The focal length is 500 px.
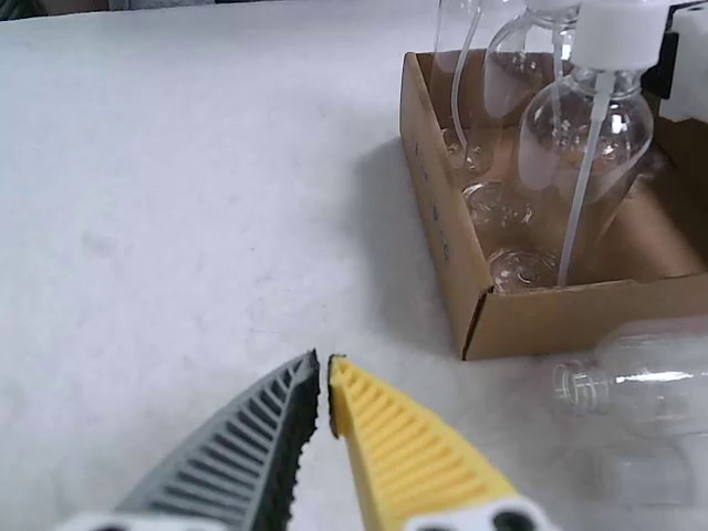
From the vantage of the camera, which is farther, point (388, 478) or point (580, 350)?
point (580, 350)

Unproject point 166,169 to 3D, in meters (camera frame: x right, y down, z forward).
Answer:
(-0.104, -0.053, 0.275)

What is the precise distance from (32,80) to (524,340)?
339 mm

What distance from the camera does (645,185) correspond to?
0.27m

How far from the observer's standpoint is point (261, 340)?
0.696 feet

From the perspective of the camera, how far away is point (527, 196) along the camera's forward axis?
195mm

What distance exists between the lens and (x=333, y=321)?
0.22m

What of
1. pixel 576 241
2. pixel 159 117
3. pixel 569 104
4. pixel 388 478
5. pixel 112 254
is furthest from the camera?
pixel 159 117

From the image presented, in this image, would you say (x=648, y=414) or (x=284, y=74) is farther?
(x=284, y=74)

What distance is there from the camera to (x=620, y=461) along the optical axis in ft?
0.60

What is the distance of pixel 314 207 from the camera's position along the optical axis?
0.850ft

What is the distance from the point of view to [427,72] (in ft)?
0.88

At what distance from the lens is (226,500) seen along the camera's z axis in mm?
80

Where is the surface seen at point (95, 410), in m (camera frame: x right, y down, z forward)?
(-0.100, 0.056, 0.194)

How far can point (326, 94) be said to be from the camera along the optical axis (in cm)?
31.7

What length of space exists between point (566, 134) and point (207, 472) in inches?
5.80

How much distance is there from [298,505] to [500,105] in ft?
0.58

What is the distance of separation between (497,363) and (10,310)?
0.696 ft

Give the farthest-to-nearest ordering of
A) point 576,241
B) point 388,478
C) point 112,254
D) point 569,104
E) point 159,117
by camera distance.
point 159,117
point 112,254
point 576,241
point 569,104
point 388,478

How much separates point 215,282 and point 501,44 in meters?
0.16

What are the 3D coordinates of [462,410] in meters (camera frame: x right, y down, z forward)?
(0.042, 0.056, 0.194)

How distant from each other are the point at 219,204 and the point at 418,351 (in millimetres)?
129

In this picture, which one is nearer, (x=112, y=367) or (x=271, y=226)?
(x=112, y=367)
